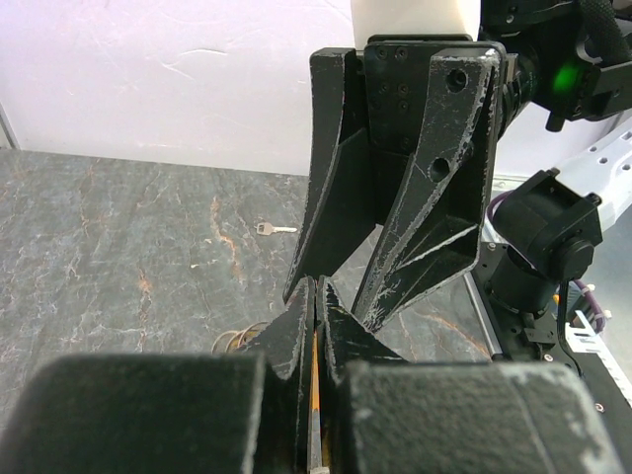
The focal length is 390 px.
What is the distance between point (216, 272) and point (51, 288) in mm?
169

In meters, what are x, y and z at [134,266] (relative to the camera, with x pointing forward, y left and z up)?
(0.438, 0.213, -0.032)

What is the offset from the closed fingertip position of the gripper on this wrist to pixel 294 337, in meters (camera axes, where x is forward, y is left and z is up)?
(-0.059, 0.005, -0.004)

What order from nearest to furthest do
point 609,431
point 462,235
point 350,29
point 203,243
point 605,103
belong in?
point 462,235 < point 605,103 < point 609,431 < point 203,243 < point 350,29

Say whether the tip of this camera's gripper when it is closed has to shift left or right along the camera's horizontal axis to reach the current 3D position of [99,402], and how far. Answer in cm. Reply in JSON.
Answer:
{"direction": "left", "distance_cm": 1.6}

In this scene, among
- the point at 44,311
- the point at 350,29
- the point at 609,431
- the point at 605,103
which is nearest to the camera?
the point at 605,103

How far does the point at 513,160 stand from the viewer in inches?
26.96

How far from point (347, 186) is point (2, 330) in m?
0.370

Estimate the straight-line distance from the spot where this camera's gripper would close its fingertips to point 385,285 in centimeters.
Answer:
3.0

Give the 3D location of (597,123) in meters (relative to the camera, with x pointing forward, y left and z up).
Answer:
(0.642, -0.463, 0.192)

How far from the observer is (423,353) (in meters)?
0.382

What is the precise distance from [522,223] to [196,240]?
367mm

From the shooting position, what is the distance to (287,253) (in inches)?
18.93

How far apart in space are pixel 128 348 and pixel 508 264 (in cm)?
38.9

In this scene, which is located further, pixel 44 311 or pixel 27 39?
pixel 27 39

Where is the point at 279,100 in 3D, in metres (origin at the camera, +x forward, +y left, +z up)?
(0.608, 0.066, 0.217)

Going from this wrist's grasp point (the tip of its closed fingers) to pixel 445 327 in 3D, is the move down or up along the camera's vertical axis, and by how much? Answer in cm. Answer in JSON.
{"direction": "down", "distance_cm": 7.6}

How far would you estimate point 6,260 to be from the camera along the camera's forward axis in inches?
16.82

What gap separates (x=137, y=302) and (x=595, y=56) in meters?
0.425

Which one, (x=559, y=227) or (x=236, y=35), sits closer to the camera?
(x=559, y=227)

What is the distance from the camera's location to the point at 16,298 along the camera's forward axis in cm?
38.8

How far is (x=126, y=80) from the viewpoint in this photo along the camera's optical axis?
0.593m

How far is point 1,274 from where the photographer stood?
0.411 metres

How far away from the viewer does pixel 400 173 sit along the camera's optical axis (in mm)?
196

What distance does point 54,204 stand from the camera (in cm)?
51.4

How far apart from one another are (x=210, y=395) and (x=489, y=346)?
0.421 meters

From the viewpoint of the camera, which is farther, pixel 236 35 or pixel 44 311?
pixel 236 35
